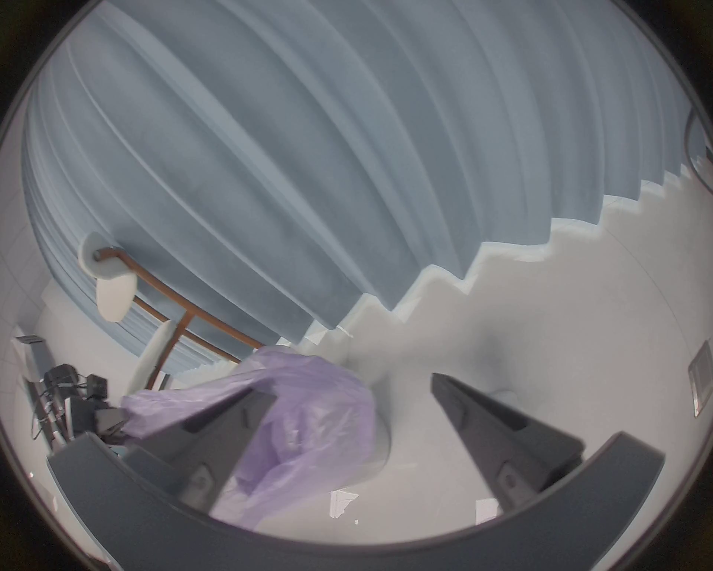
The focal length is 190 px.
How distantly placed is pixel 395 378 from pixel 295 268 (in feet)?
1.177

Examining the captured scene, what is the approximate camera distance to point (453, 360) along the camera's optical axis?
33.2cm

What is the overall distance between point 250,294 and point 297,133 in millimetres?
449

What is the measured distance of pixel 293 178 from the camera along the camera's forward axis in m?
0.290

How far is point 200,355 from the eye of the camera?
3.435 feet

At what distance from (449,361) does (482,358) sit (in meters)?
0.062

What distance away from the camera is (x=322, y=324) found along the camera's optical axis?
23.38 inches

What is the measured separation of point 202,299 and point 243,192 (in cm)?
41.5

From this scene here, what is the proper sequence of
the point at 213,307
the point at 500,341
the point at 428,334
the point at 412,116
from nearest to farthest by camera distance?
1. the point at 412,116
2. the point at 500,341
3. the point at 428,334
4. the point at 213,307

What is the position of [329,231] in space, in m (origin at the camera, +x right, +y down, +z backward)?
(-0.052, -0.106, -0.359)

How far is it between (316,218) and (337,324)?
366 millimetres

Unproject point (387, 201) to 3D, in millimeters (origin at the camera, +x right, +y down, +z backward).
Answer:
(64, -177, -382)

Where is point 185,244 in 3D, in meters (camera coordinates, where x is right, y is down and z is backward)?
(-0.452, -0.113, -0.401)

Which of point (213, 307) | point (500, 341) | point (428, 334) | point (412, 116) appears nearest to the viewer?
point (412, 116)

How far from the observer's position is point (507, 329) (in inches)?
11.71

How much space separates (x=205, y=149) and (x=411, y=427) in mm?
678

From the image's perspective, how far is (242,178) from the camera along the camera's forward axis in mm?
348

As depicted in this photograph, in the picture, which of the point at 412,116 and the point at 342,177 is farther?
the point at 342,177

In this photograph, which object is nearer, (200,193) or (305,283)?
(200,193)

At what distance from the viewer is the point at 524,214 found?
0.910 feet

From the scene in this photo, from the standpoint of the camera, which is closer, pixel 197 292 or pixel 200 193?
pixel 200 193

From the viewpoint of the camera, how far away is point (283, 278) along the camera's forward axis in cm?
48.1

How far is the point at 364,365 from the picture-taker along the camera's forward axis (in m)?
0.458
